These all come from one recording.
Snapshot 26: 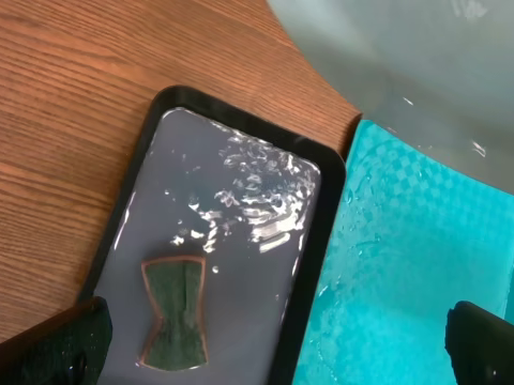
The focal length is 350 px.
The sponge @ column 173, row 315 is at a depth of 0.288 meters.
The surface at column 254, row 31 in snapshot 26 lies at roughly 0.362 meters from the camera.
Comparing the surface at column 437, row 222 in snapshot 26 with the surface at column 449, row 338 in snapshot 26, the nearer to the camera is the surface at column 449, row 338 in snapshot 26.
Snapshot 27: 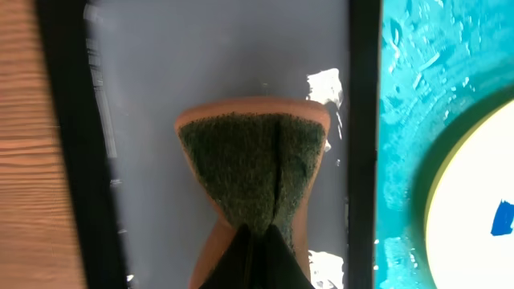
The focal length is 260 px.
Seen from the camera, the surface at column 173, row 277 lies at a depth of 0.208 meters.
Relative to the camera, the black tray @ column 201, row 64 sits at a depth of 0.174 meters.
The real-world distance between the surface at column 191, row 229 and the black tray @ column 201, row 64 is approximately 0.121 meters.
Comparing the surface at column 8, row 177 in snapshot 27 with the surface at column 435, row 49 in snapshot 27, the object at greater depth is the surface at column 8, row 177 in snapshot 27.
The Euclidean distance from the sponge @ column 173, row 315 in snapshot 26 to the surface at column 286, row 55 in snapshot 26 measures 0.279 meters.
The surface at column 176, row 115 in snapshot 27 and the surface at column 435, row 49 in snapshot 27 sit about 0.172 meters from each other.
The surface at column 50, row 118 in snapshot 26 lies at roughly 0.301 meters from the camera.
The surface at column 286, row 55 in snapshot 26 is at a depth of 0.370 meters.
